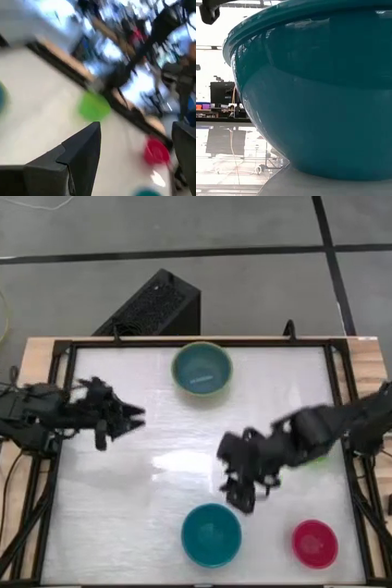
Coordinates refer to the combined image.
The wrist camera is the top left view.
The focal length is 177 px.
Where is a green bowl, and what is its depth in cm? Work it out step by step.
Pixel: (94, 107)
Edges: (79, 102), (109, 112)
Span in the image = √((109 - 79)² + (112 - 102)²) = 32 px
True span ≈ 12.8 cm
Depth = focal length · true span / span in the image = 177 · 12.8 / 32 = 70.8 cm
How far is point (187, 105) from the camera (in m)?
0.327
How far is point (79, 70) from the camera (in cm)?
77.6
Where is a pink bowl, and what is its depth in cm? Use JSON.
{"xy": [156, 152], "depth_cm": 68.0}
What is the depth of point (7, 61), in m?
0.575
